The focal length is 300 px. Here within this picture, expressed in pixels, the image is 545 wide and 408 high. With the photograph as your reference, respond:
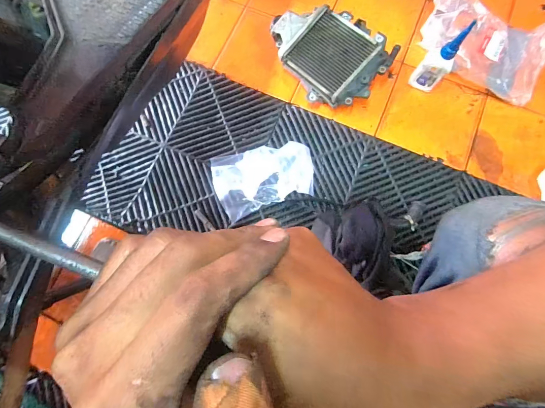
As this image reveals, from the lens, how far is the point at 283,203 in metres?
0.64

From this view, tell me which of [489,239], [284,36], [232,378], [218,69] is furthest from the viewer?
[218,69]

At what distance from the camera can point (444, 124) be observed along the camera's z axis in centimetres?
67.7

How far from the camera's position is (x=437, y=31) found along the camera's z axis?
0.65 meters

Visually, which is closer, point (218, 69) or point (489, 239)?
point (489, 239)

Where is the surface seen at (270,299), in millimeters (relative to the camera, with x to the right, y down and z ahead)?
(-1, 34, 113)

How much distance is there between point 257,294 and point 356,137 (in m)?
0.61

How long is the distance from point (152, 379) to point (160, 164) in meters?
0.61

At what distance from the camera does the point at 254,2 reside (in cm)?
72.2

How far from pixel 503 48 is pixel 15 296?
88.5 centimetres

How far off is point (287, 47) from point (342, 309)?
0.61 metres

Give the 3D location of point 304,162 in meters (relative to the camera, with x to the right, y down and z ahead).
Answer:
(0.063, -0.084, 0.602)

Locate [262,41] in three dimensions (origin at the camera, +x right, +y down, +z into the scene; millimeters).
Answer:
(-24, -378, 677)

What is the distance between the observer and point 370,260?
53.3cm

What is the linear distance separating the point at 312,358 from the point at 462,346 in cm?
6.7

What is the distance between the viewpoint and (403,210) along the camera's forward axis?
2.103 ft

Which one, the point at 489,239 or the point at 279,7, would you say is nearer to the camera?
the point at 489,239

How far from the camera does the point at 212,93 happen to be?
0.67 metres

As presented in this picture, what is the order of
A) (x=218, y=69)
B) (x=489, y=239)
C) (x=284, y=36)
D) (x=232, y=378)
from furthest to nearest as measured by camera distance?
1. (x=218, y=69)
2. (x=284, y=36)
3. (x=489, y=239)
4. (x=232, y=378)

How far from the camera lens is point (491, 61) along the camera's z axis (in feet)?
2.08

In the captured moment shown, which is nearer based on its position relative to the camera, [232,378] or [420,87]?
[232,378]

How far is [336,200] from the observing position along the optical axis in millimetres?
644

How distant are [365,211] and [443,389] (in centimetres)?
45.4
